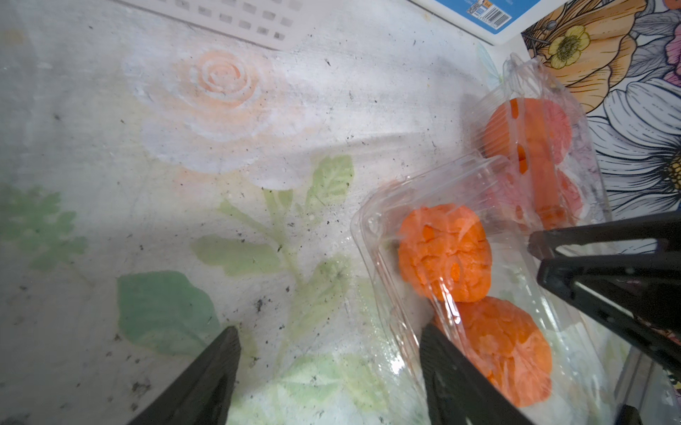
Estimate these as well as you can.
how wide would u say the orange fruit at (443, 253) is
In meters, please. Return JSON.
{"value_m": 0.06}
